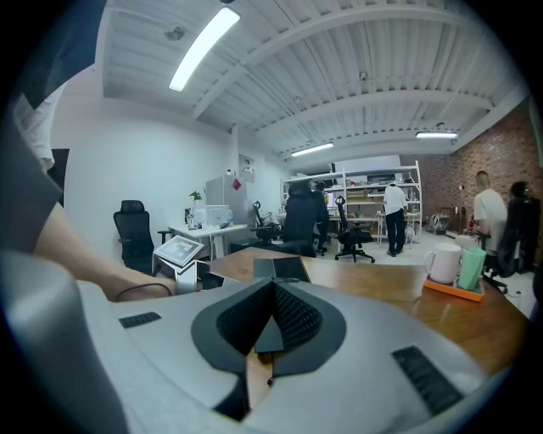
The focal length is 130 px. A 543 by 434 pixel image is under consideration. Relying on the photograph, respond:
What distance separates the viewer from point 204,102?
1667 millimetres

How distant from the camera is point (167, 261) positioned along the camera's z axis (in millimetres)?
181

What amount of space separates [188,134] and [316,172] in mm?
4165

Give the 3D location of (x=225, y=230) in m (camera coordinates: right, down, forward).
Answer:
(-0.487, 0.165, 1.301)

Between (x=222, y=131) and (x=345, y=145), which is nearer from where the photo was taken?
(x=222, y=131)

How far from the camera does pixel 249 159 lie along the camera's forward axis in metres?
2.957

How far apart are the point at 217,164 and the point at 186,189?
867 mm

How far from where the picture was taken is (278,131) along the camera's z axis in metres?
2.811

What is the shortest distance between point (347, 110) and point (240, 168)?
2700 millimetres

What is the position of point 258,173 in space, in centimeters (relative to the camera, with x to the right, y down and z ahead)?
(-34.2, -107.3, 323.6)

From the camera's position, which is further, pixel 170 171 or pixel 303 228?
pixel 170 171

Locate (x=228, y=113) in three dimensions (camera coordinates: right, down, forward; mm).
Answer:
(-898, -2130, 2204)

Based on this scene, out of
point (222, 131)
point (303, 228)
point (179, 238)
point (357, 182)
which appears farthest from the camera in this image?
point (357, 182)

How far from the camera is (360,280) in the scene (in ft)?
1.219

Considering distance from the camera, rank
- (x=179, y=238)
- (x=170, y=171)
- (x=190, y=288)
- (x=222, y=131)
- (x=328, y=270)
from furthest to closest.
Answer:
(x=222, y=131), (x=170, y=171), (x=328, y=270), (x=179, y=238), (x=190, y=288)

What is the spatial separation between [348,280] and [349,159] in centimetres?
444.3

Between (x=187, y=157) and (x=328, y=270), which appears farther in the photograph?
(x=187, y=157)

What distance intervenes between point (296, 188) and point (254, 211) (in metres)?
1.835

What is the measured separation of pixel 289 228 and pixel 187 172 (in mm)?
2074

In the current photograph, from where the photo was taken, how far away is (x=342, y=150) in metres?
3.460

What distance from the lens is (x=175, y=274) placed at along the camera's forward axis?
6.60 inches

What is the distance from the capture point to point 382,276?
35.4 cm

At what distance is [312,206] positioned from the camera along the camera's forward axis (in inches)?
47.40
